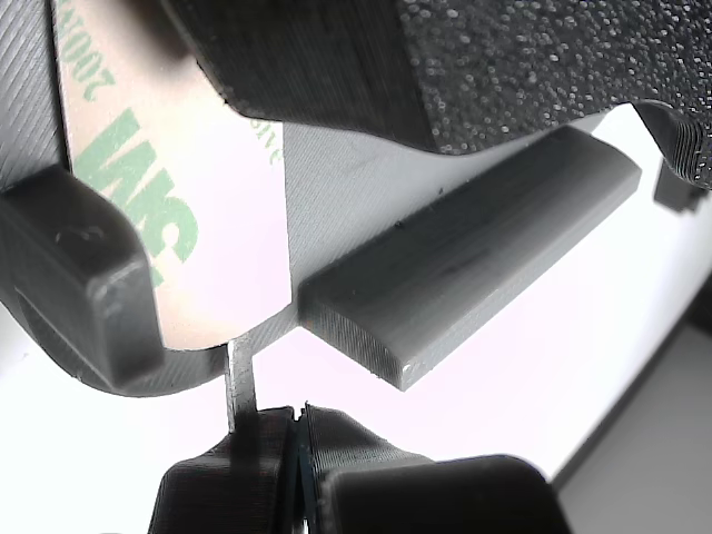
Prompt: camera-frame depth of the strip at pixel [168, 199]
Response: 88 millimetres

